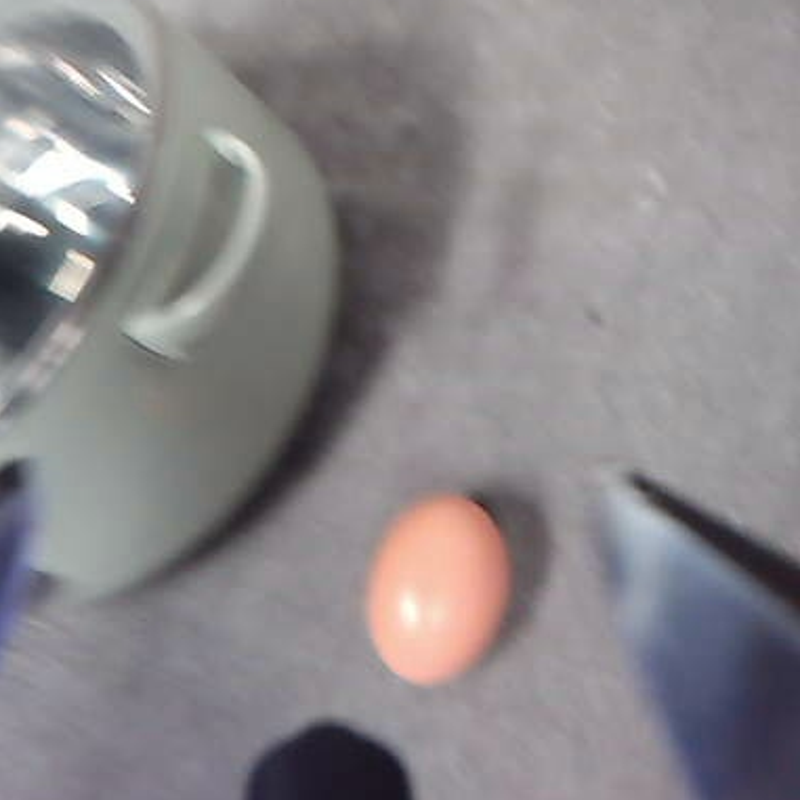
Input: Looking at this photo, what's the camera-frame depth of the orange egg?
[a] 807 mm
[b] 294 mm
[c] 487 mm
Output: [b]
